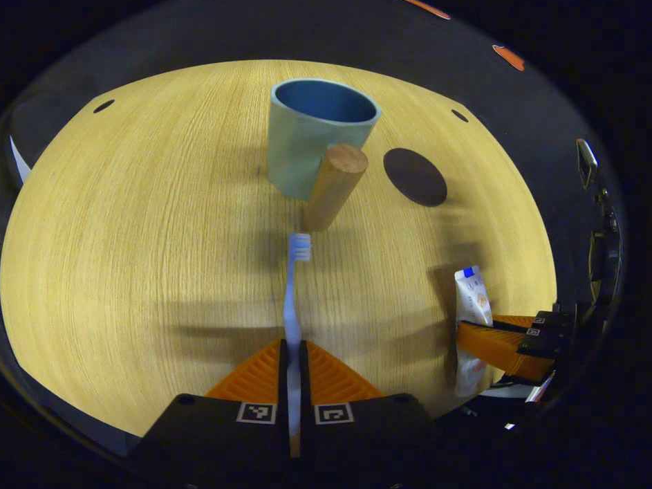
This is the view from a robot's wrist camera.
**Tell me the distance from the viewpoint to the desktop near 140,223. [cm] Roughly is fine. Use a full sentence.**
Measured from the camera, the desktop near 140,223 is 16 cm away.

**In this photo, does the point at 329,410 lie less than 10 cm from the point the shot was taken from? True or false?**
True

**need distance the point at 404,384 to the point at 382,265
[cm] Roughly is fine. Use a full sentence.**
The direct distance between the point at 404,384 and the point at 382,265 works out to 15 cm.

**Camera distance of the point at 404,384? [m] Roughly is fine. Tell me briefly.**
The depth of the point at 404,384 is 0.17 m.

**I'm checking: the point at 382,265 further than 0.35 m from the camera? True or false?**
False

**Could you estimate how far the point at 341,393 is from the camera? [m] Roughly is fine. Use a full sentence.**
The camera is separated from the point at 341,393 by 0.08 m.

